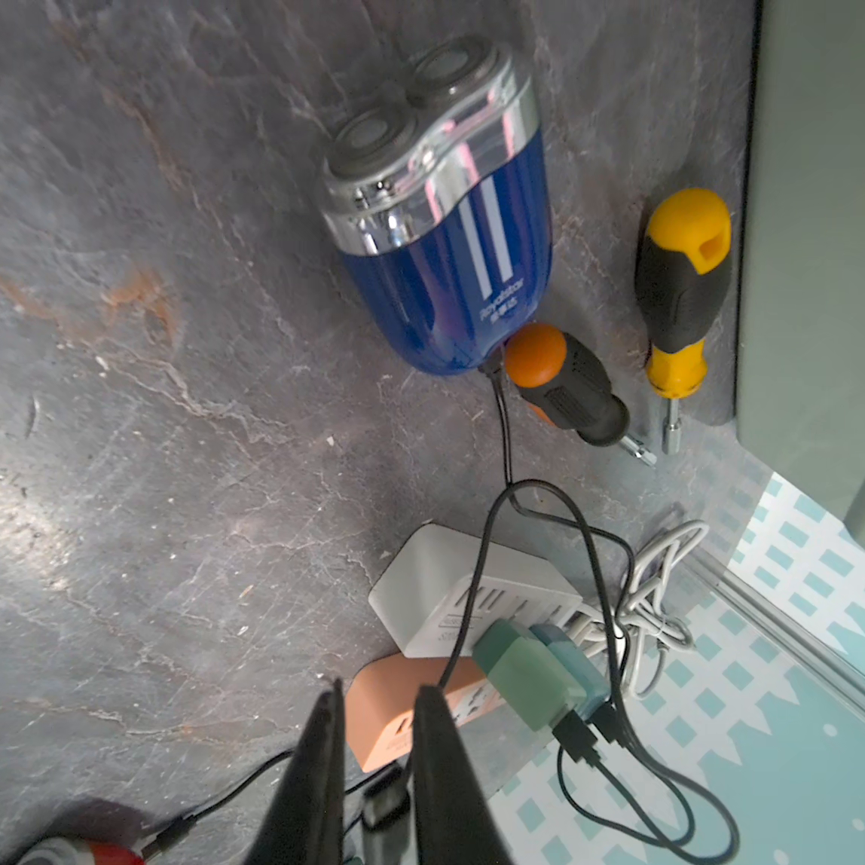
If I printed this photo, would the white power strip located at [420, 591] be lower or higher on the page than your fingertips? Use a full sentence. In the photo, the white power strip located at [420, 591] appears higher than the fingertips.
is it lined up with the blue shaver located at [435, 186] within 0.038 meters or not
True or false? false
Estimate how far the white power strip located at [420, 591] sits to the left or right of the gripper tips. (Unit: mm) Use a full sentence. The off-center distance of the white power strip located at [420, 591] from the gripper centerline is 20 millimeters to the right.
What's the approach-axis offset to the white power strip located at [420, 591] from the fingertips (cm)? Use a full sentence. The forward distance from the fingertips along the gripper's axis to the white power strip located at [420, 591] is 10.7 centimeters.
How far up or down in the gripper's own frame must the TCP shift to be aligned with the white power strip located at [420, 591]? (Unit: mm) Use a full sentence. The gripper's vertical error to the white power strip located at [420, 591], expressed in its own frame, is 68 millimeters down.
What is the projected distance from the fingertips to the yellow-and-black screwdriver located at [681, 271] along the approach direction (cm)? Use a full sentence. Depth-wise, along the approach, the yellow-and-black screwdriver located at [681, 271] lies in front of the fingers by 13.3 centimeters.
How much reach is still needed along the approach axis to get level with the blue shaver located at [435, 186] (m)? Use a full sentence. The forward distance from the fingertips along the gripper's axis to the blue shaver located at [435, 186] is 0.053 meters.
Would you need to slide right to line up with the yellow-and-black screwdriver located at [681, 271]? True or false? true
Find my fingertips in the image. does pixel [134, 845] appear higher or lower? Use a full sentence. Pixel [134, 845] is lower in the image.
